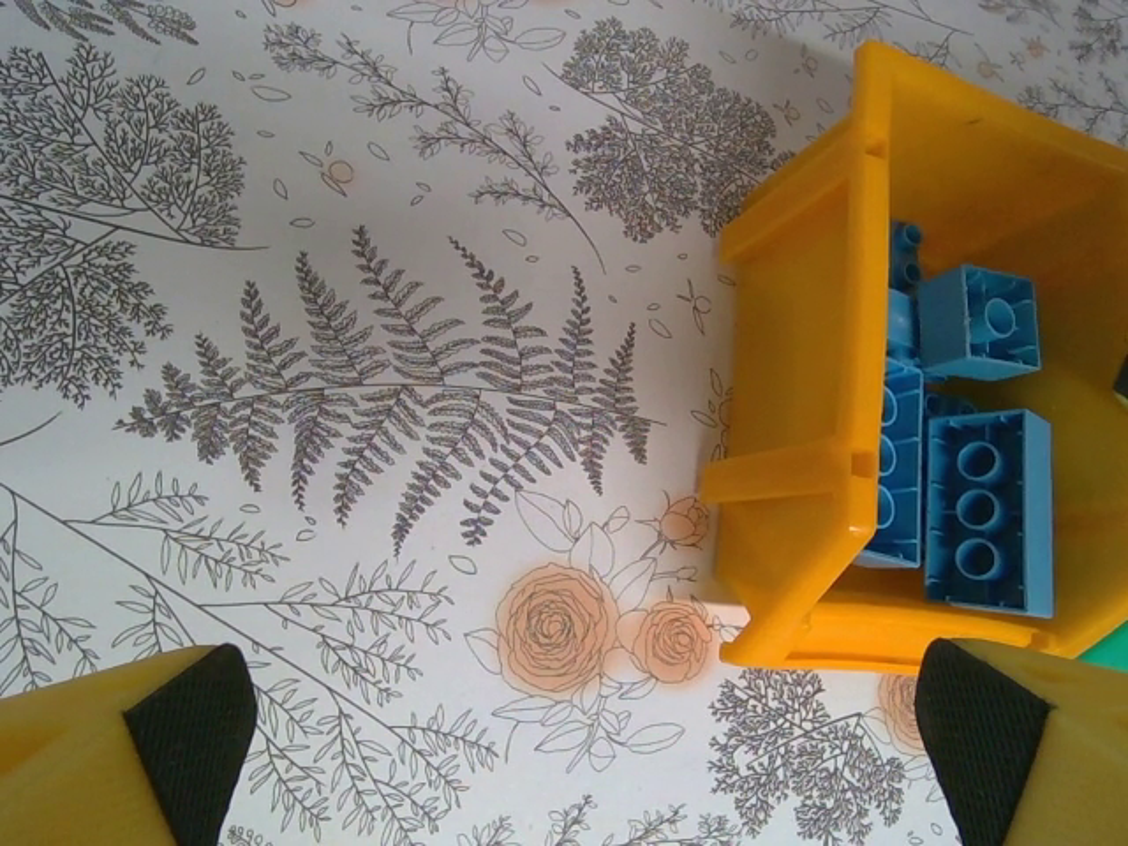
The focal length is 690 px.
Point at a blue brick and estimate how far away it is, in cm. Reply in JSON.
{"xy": [894, 547], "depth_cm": 20.6}
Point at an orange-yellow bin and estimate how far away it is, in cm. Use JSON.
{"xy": [1012, 192], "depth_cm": 23.7}
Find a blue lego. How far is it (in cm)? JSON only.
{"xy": [989, 536], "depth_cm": 21.9}
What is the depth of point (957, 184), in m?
0.237
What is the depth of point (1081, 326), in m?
0.232
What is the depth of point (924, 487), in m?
0.235
